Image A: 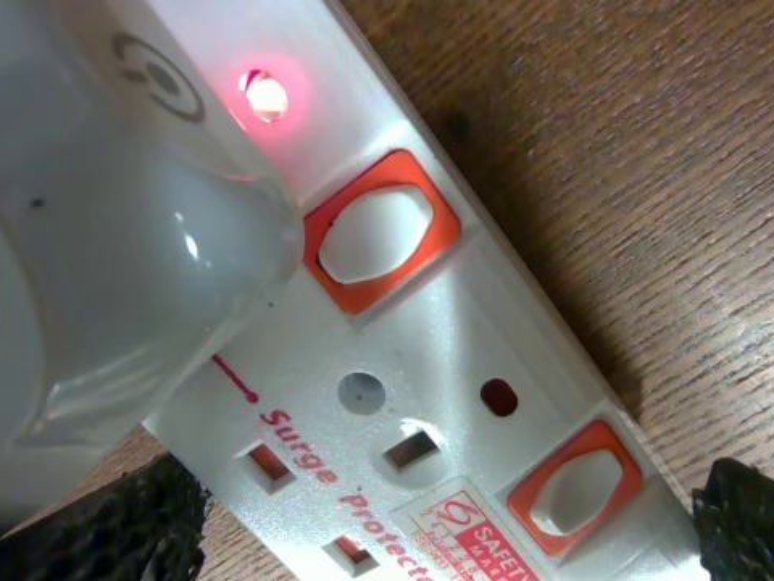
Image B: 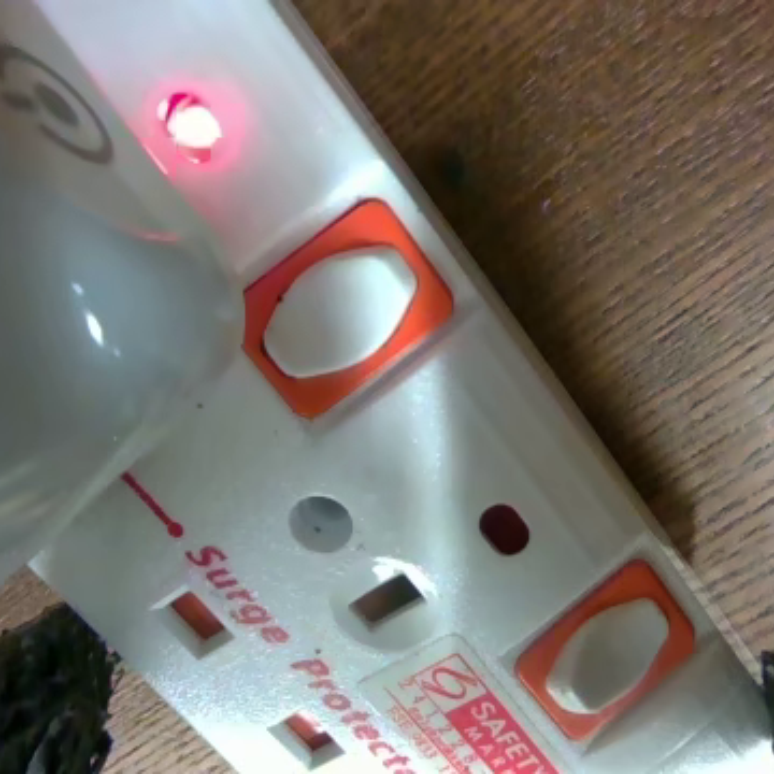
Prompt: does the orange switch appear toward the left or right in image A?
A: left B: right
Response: B

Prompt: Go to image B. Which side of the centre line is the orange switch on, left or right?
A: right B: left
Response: A

